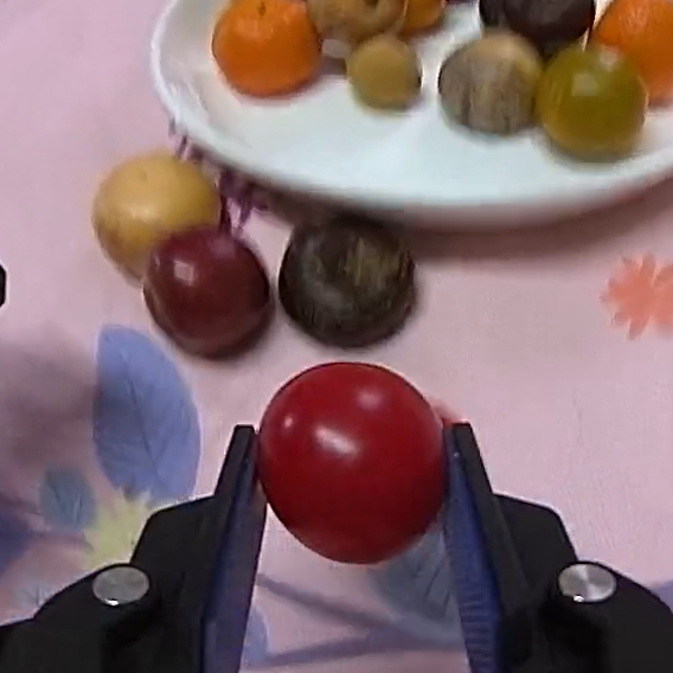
the red fruit real width:
0.03 metres
the red fruit camera range:
0.11 metres
